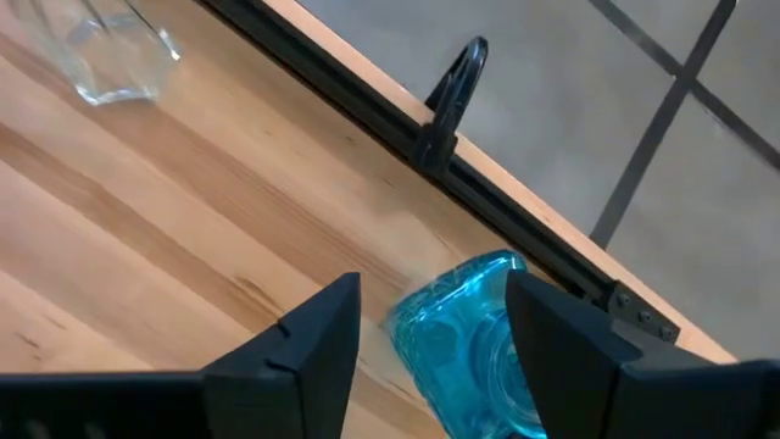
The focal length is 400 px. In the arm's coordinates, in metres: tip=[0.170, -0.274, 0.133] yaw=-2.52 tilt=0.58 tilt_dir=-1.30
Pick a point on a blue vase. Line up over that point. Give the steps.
Blue vase: pixel (475, 348)
Going straight down, the gripper lands at: (363, 290)
Offset right in the picture ≈ 0.039 m
Offset up in the picture ≈ -0.026 m
Picture right, in the arm's axes = (cos(yaw), sin(yaw)) = (cos(-2.52), sin(-2.52)) = (-0.813, -0.582)
Picture up, in the arm's axes = (-sin(yaw), cos(yaw)) = (0.582, -0.813)
Move = offset right × picture right + offset up × picture up = 0.039 × (-0.813, -0.582) + (-0.026) × (0.582, -0.813) = (-0.047, -0.002) m
Target = tip + move = (0.170, -0.274) + (-0.047, -0.002) = (0.123, -0.276) m
Distance to move = √((-0.047)² + (-0.002)²) = 0.047 m
Lined up before moving (within 0.02 m)? 0.047 ≥ 0.02, so no
